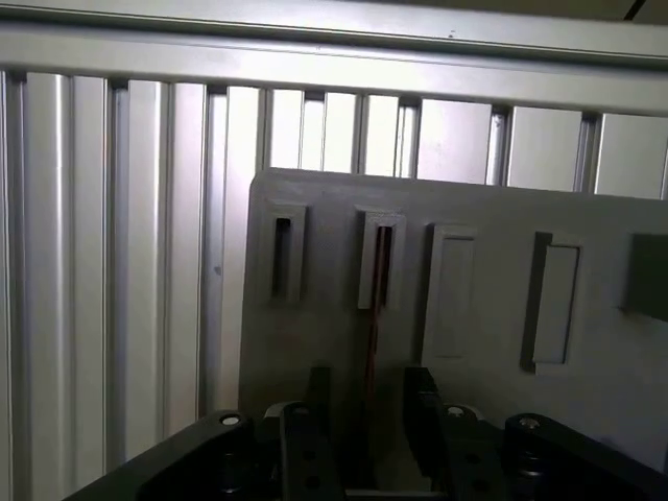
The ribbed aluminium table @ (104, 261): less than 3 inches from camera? nope
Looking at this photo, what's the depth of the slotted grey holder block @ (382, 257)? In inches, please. approx. 6 inches
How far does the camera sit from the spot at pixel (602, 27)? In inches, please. approx. 7 inches
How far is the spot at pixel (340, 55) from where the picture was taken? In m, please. approx. 0.17 meters
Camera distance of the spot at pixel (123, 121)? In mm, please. approx. 169 millimeters
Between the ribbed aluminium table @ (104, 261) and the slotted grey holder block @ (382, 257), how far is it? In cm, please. approx. 12 centimeters
